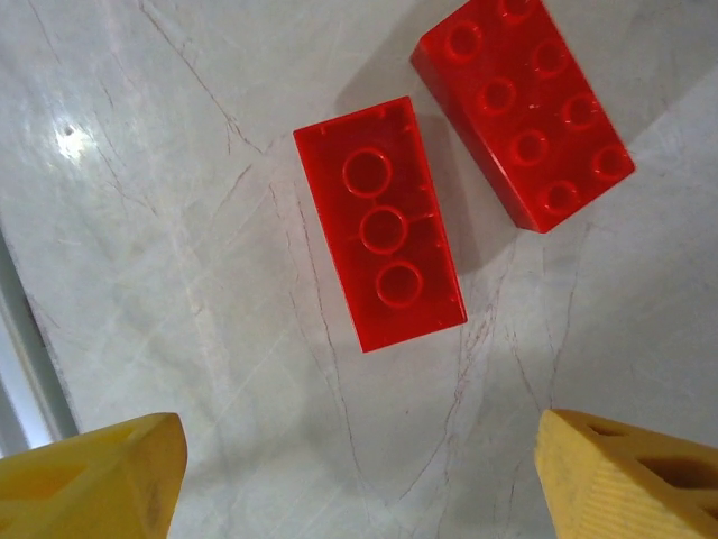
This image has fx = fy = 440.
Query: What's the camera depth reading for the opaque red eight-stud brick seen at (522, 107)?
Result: 11.4 cm
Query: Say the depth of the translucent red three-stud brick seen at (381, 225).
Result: 12.1 cm
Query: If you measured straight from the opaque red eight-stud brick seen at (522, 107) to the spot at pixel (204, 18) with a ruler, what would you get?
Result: 9.4 cm
